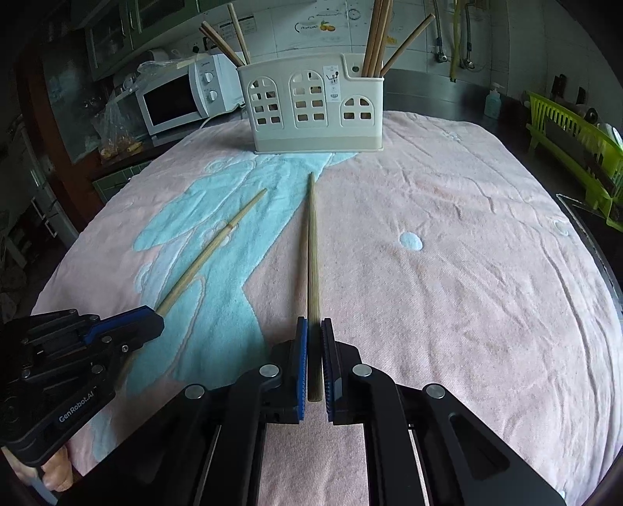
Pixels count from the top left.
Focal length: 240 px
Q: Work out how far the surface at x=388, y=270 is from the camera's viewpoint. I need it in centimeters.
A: Estimated at 16.5 cm.
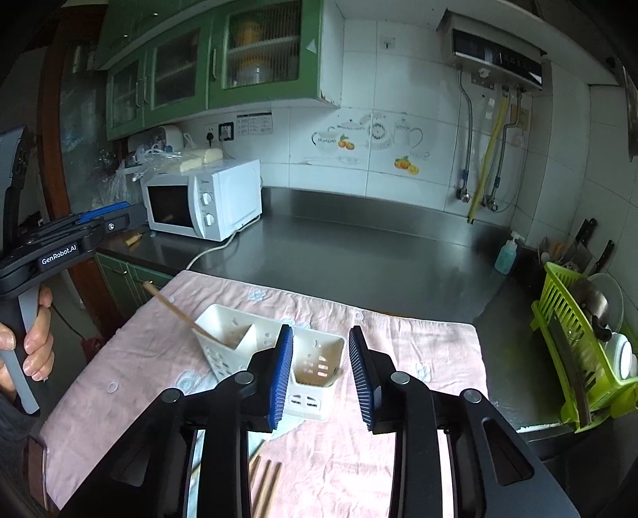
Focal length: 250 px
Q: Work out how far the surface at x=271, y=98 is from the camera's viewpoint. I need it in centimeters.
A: Estimated at 54.9 cm.
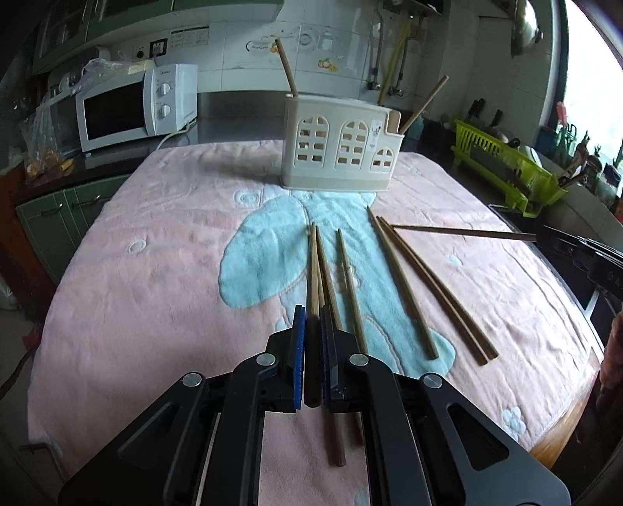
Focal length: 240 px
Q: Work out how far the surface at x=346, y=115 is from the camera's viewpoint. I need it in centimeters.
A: Estimated at 29.7 cm.
